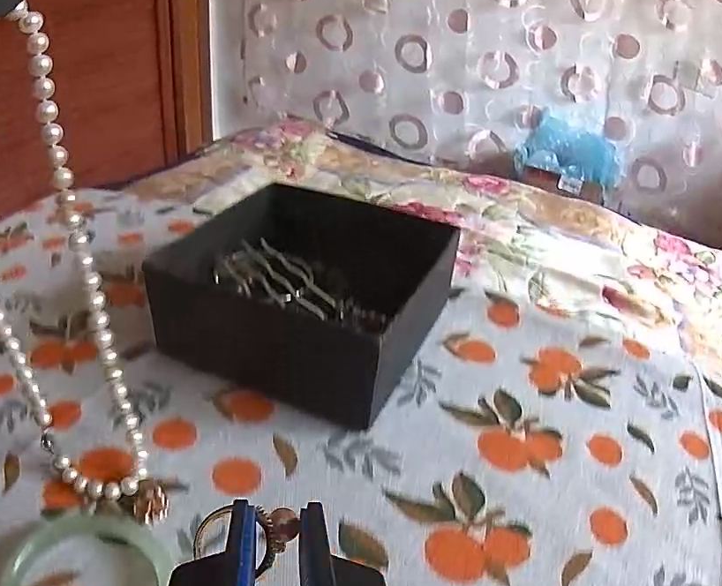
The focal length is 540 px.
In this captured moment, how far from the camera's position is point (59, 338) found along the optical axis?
286 mm

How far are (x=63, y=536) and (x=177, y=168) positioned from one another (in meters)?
1.150

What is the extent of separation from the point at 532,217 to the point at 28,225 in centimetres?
108.5

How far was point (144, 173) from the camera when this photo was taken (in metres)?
1.198

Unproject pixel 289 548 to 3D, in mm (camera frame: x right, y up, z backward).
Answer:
(-26, -98, -191)

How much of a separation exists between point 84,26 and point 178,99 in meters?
0.386

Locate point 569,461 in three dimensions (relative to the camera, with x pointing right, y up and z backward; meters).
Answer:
(0.104, -0.077, -0.244)

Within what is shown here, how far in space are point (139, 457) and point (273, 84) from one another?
2218 millimetres

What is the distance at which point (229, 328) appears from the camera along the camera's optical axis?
0.248 meters

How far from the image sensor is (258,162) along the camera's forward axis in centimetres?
130.5

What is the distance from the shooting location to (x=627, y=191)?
185.7 centimetres

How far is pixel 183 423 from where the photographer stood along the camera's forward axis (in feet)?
0.790

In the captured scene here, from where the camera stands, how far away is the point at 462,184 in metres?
1.351

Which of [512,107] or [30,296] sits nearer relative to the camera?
[30,296]

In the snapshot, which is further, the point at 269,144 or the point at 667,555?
the point at 269,144

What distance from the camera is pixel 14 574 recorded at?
0.523 ft

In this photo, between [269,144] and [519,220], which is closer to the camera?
[519,220]

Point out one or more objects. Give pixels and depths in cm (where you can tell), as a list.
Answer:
- orange-print cloth [590,498]: 22.5 cm
- black open box [307,312]
- pearl necklace [87,276]
